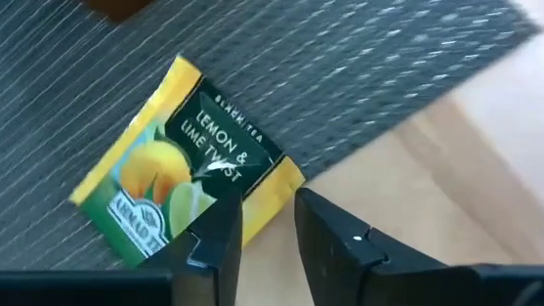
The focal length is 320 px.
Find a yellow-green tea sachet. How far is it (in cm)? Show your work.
Pixel: (190, 152)
Edges: (116, 250), (244, 117)
Size in pixels = sqrt((244 - 116)^2 + (250 - 117)^2) = 185 px
True size: about 7.6 cm
Depth = focal length * true size / size in pixels = 320 * 7.6 / 185 = 13.1 cm
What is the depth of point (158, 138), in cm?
12.8
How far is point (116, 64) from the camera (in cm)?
13.6
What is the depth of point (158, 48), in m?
0.13
